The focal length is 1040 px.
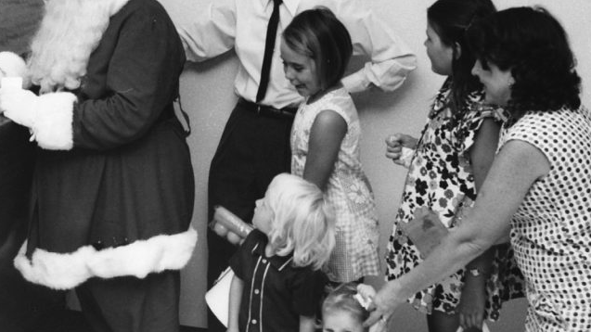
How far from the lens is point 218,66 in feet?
14.5

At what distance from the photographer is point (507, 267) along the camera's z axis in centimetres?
345

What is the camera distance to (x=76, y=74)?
142 inches

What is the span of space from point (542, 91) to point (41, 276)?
196 centimetres

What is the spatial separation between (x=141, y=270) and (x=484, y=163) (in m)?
1.27

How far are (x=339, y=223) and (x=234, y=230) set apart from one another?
39 cm

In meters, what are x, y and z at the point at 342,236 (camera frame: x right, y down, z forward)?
(0.17, 0.25, 3.64)

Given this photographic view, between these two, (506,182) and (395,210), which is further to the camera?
(395,210)

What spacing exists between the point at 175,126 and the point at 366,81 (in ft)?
2.59

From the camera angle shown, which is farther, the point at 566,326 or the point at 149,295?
the point at 149,295

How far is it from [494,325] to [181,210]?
1.46 metres

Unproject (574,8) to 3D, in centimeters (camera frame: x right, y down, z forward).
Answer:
(106, -60, 402)

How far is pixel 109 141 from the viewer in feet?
11.5

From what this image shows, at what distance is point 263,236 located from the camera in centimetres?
336

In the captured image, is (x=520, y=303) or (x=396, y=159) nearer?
(x=396, y=159)

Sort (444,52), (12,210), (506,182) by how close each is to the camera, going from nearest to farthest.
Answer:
(506,182)
(444,52)
(12,210)

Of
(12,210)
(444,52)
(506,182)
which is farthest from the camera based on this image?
(12,210)

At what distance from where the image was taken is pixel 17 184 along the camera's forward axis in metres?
3.95

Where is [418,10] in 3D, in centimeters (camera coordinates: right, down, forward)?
(49, -62, 417)

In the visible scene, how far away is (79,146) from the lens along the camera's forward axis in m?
3.56

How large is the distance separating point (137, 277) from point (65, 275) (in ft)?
0.85

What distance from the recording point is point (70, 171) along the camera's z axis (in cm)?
365

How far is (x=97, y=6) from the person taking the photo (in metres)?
3.56
